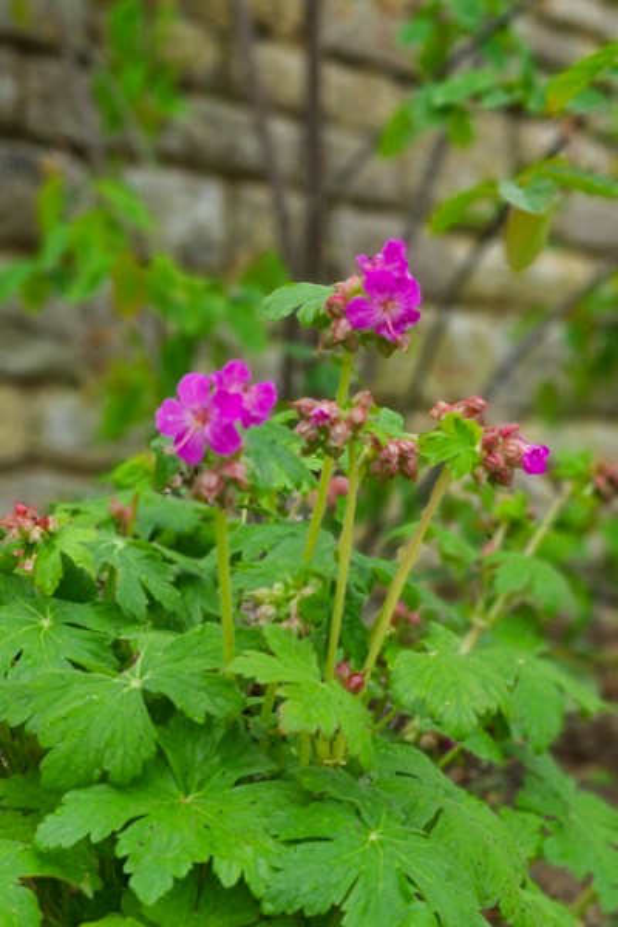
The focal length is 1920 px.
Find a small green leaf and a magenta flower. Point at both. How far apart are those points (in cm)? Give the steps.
Small green leaf: at (297, 302), depth ≈ 68.8 cm
Magenta flower: at (213, 411), depth ≈ 64.2 cm
Difference across the image ≈ 4.9 cm
Depth difference = 68.8 − 64.2 = 4.6 cm
Total distance = √(difference across the image² + depth difference²) = √(4.9² + 4.6²) = 6.7 cm
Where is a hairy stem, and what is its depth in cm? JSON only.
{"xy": [343, 563], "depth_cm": 69.7}
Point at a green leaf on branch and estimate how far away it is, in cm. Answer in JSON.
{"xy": [179, 811], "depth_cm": 66.1}
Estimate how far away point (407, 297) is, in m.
0.676
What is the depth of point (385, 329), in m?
0.677
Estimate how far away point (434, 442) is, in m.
0.695
